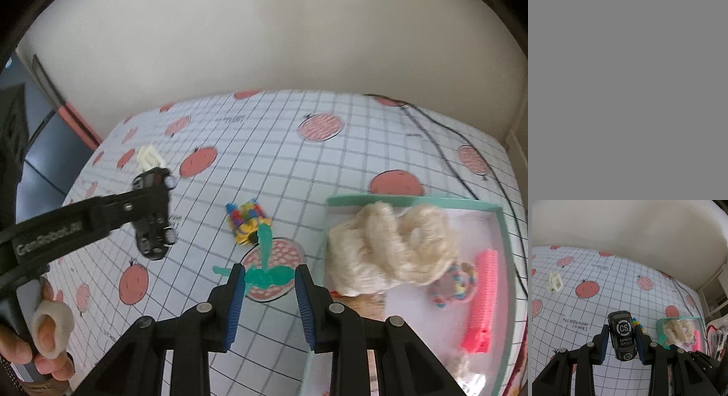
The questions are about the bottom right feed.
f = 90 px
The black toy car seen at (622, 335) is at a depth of ten centimetres.
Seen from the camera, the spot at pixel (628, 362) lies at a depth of eighteen centimetres.
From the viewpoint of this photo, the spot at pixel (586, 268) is twenty-nine centimetres away.
